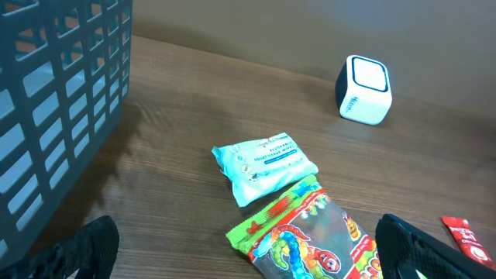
Please estimate how far the red Nescafe coffee stick at <457, 224> lies ahead of the gripper tips along its pointing axis.
180 millimetres
left or right to line up w/ the red Nescafe coffee stick at <457, 224>?
right
